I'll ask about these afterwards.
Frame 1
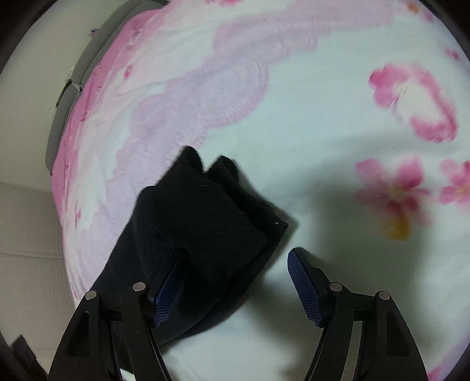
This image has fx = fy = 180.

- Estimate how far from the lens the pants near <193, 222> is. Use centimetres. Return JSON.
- {"result_cm": 11}
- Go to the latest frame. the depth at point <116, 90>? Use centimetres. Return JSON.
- {"result_cm": 29}
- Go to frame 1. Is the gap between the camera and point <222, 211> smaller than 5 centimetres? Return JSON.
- {"result": false}
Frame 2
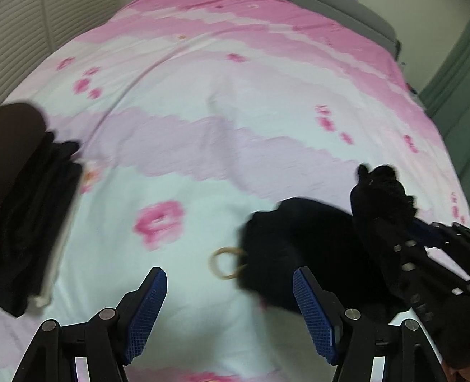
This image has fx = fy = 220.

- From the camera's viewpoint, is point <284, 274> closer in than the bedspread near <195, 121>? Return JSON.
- {"result": true}
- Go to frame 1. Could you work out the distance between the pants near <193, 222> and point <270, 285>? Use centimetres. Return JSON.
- {"result_cm": 7}
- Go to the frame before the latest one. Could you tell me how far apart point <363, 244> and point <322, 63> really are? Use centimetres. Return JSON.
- {"result_cm": 13}
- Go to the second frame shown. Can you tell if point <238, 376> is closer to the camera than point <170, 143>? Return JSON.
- {"result": true}
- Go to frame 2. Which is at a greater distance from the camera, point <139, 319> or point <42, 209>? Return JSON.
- {"result": "point <42, 209>"}
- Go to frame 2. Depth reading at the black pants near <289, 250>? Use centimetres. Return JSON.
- {"result_cm": 25}
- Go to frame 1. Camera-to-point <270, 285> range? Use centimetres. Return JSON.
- {"result_cm": 11}
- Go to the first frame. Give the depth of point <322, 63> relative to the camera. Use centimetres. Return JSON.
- {"result_cm": 9}
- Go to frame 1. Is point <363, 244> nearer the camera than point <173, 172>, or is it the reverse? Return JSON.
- {"result": "point <363, 244>"}
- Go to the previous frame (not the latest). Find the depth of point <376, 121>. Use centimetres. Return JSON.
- {"result_cm": 8}
